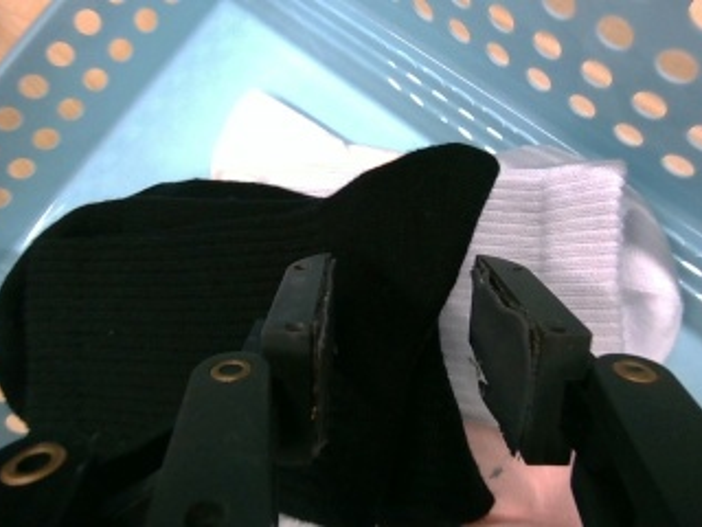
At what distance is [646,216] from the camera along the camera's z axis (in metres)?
0.129

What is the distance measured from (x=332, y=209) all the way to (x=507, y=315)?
0.055m

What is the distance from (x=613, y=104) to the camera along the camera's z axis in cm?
12.3

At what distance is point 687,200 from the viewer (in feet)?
0.431

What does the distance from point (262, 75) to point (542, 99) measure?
0.107 meters

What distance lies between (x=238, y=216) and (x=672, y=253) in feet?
0.404

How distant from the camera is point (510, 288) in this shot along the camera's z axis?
0.280 ft

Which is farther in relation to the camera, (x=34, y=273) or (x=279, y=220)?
(x=34, y=273)

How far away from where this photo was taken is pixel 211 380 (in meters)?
0.068

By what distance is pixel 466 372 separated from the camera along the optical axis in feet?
0.429

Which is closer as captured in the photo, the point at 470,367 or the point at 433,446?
the point at 433,446

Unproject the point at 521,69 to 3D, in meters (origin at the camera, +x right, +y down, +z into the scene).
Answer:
(0.051, -0.058, 0.140)

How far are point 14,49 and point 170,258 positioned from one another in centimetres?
9.6

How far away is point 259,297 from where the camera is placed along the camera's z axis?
12.4cm

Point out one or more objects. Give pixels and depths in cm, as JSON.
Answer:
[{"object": "basket", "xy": [556, 66], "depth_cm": 12.8}, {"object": "white sock", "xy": [567, 220], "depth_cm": 12.3}, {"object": "black sock", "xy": [170, 297], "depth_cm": 13.3}]

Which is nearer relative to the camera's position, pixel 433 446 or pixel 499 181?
pixel 433 446

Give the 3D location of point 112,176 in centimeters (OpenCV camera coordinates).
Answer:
(-9.9, -3.6, 19.9)

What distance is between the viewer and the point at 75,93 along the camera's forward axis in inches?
7.13
